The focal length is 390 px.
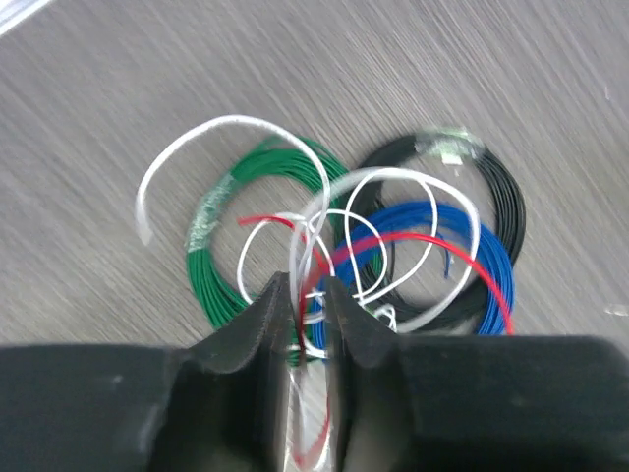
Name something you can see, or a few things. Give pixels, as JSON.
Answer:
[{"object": "red cable", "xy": [462, 256]}]

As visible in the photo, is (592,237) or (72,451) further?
(592,237)

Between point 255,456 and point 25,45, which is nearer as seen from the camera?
point 255,456

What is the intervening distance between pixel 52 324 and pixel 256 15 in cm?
23.3

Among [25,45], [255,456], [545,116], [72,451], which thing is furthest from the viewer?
[545,116]

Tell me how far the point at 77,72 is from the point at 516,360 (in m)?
0.278

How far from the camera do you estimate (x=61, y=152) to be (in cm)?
23.0

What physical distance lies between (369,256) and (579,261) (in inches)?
7.09

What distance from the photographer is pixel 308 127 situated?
0.847 ft

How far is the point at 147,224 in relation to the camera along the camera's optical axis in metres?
0.242

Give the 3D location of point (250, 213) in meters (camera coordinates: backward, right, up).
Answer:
(-0.253, -0.043, 0.016)

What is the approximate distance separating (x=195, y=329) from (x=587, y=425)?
24.5cm

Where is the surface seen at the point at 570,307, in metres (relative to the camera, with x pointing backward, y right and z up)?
(-0.305, 0.204, -0.055)

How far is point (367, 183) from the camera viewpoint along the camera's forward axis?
25.8 cm

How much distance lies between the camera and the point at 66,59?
229 mm

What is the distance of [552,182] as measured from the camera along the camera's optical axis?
0.297 m

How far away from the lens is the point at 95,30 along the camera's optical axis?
0.759 ft

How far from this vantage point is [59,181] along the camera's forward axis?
0.757 ft
